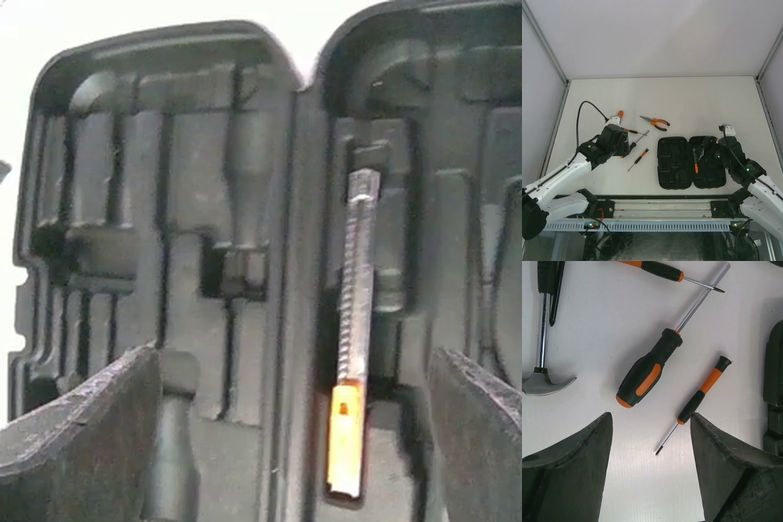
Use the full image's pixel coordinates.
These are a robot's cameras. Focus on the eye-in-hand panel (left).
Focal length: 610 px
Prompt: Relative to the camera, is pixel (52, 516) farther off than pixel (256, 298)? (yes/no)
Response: no

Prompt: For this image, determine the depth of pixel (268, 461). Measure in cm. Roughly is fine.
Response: 24

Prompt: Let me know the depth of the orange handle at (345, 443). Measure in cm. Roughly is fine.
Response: 23

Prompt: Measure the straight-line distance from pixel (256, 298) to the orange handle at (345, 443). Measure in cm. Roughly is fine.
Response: 7

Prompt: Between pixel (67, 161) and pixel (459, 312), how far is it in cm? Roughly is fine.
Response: 20

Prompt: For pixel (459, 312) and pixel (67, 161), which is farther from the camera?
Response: pixel (67, 161)

